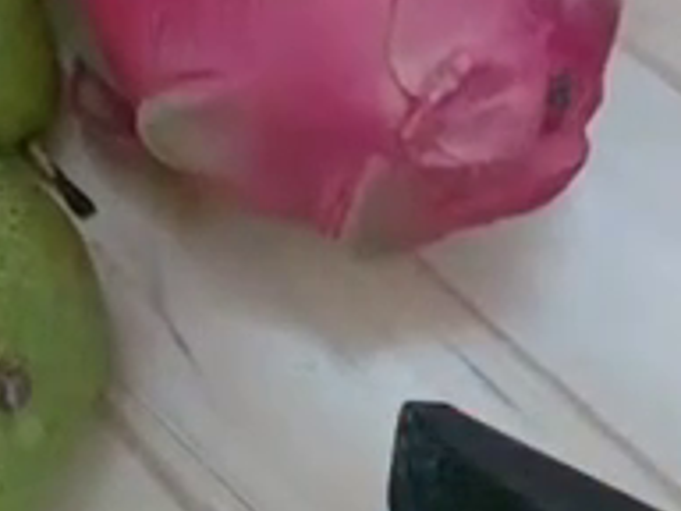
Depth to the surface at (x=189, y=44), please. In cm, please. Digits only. 18.9
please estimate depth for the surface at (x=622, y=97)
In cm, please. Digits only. 26.0
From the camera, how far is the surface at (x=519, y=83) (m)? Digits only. 0.184
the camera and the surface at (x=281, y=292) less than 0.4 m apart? Yes.
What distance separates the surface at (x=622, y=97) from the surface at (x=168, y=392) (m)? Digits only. 0.112
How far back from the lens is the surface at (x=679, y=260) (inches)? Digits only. 9.9
